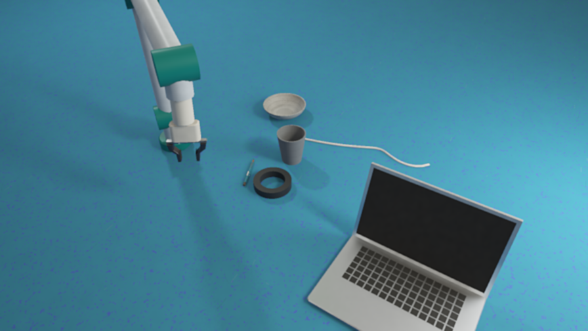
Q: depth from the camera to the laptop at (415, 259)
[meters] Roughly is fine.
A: 1.0 meters
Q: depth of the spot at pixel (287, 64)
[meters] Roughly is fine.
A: 1.9 meters
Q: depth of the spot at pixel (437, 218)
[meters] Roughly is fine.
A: 1.0 meters
